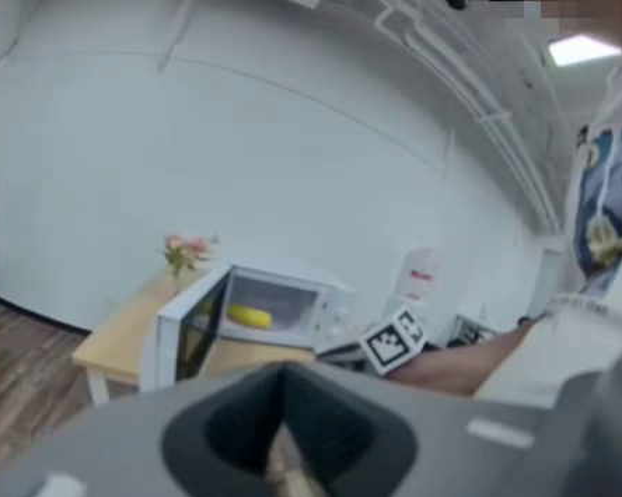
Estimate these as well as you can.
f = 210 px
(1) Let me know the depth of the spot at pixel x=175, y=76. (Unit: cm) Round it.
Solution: About 102 centimeters from the camera.
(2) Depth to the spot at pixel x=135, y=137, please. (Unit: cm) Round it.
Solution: 99 centimeters from the camera.
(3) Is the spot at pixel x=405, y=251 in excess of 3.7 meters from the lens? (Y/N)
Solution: N
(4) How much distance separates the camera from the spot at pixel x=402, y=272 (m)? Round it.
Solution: It's 1.86 meters away.
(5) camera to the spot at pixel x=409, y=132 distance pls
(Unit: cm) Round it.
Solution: I'd estimate 175 centimeters.
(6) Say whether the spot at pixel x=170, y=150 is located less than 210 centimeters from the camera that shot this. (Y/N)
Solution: Y
